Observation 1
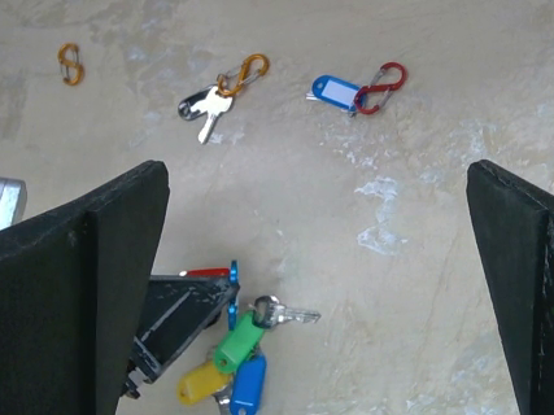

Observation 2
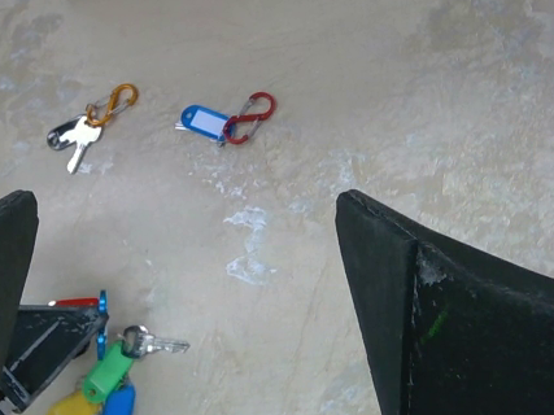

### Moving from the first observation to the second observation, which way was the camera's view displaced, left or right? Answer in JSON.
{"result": "right"}

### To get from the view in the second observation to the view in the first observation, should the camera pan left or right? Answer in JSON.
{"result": "left"}

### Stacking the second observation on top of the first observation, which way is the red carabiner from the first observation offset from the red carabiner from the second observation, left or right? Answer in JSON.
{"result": "right"}

